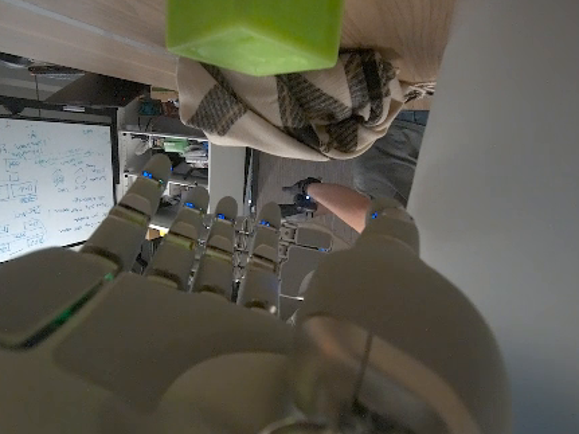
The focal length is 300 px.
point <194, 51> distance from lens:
125 millimeters
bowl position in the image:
not in the image
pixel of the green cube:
<254, 20>
